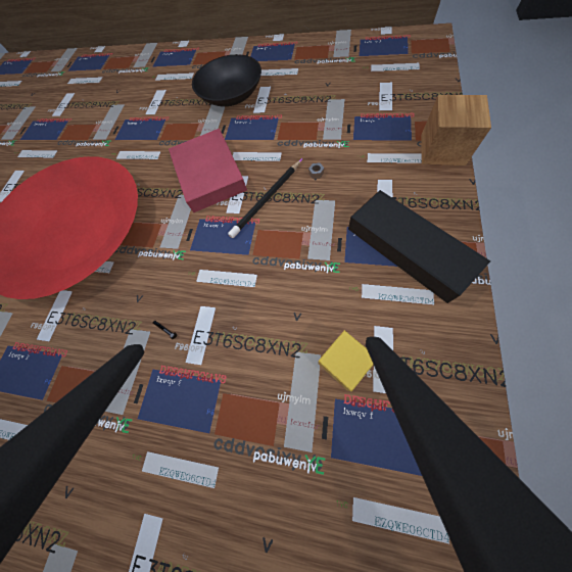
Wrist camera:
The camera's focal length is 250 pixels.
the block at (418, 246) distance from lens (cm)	23.1
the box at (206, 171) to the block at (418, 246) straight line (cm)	25.2
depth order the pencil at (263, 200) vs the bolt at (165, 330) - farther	pencil
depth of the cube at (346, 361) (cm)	19.5
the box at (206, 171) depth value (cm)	30.2
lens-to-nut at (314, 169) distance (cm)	30.7
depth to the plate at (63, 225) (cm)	32.0
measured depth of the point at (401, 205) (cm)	24.9
